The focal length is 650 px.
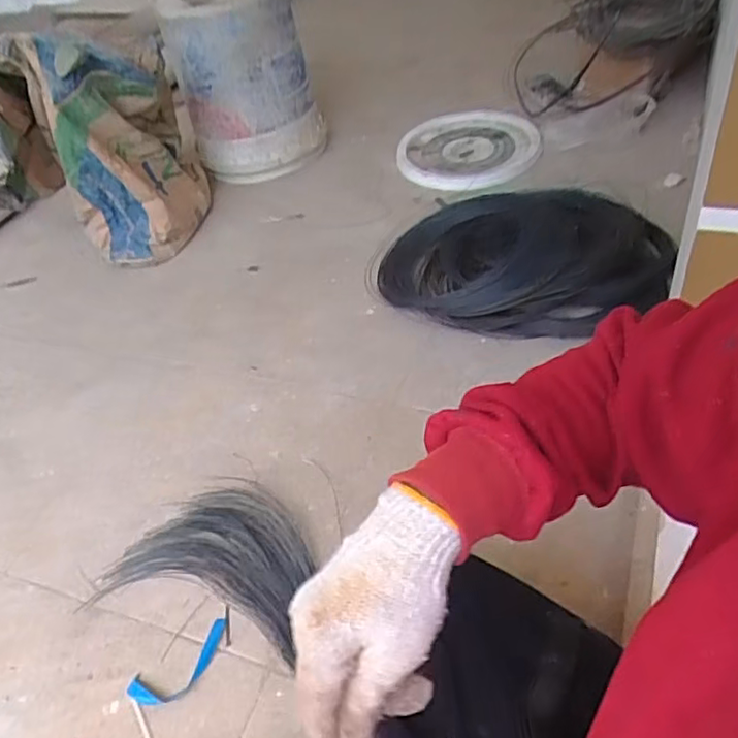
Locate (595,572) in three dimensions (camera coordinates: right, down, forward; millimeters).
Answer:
(254, 228, 723)

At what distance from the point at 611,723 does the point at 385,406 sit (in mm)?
634

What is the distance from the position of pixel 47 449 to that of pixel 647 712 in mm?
905

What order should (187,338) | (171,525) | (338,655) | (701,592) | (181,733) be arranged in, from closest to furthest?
(701,592) < (338,655) < (181,733) < (171,525) < (187,338)

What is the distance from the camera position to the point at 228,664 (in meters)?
0.718

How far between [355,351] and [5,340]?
60.1 cm

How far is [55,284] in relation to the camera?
1.185 m

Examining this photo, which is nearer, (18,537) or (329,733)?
(329,733)

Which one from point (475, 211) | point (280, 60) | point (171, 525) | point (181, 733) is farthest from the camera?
point (280, 60)

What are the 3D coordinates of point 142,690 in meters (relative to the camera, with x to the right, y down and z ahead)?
(-0.242, 0.344, 0.700)

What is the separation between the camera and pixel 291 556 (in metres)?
0.779

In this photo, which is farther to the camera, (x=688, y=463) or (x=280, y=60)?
(x=280, y=60)

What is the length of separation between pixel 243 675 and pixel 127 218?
32.64 inches

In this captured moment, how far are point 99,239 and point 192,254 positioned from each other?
187mm

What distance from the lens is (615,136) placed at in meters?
1.503

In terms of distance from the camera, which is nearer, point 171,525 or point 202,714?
point 202,714

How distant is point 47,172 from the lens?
121.5 centimetres

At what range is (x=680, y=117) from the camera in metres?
1.641

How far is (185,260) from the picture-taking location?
120.4 cm

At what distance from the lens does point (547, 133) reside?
4.559ft

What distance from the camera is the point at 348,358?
0.992 meters

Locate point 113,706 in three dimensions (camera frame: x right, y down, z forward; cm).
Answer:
(-27.4, 36.1, 70.0)

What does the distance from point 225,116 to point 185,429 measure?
0.660m
